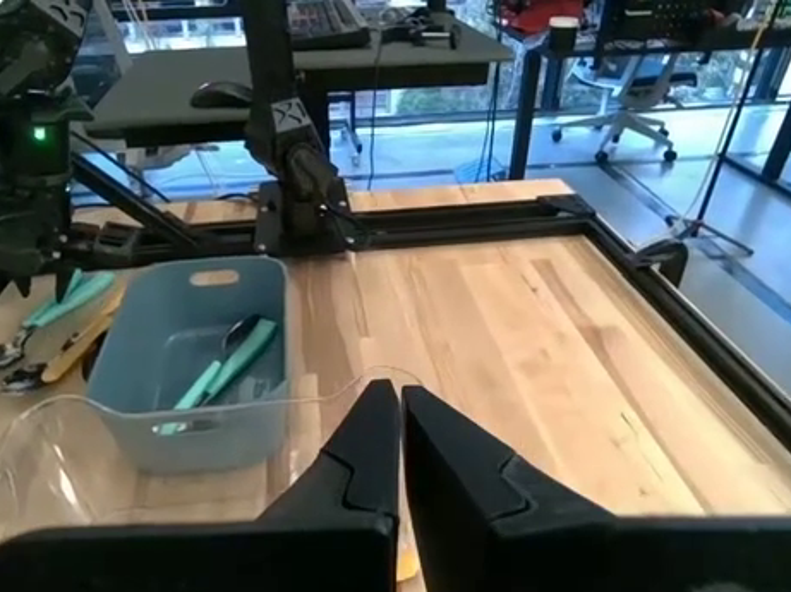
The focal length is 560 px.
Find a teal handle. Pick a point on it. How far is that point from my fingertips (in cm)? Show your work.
Where the fingertips would meet: pixel (411, 402), depth ≈ 10.9 cm
Teal handle: pixel (93, 285), depth ≈ 63.1 cm
Ahead = object depth - fingertip depth = 63.1 - 10.9 = 52.2 cm
Right of the fingertips ≈ -31.2 cm
Down from the fingertips ≈ -4.4 cm
Distance = √(ahead² + right² + down²) = √(52.2² + (-31.2)² + (-4.4)²) = 61.0 cm
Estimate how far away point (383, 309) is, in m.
0.60
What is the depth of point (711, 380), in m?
0.50
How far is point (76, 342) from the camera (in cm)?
54.7
